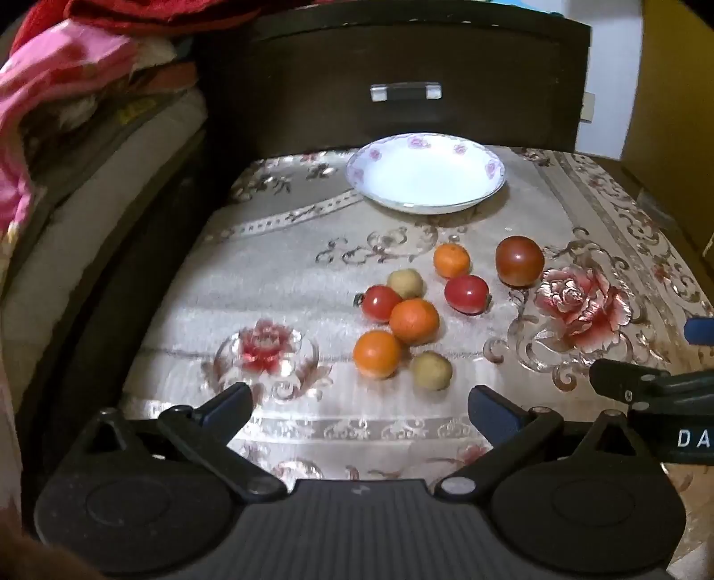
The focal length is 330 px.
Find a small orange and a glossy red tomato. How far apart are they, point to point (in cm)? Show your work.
Small orange: at (415, 319), depth ≈ 21.3 cm
Glossy red tomato: at (464, 292), depth ≈ 22.9 cm
Gap across the image ≈ 4.3 cm
Depth gap = 22.9 - 21.3 = 1.6 cm
Straight-line distance = √(gap across the image² + depth gap²) = √(4.3² + 1.6²) = 4.6 cm
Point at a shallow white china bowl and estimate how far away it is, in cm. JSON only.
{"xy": [410, 171], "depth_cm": 39.0}
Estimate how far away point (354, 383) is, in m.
0.22
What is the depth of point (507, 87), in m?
0.35
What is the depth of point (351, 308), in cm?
26.3
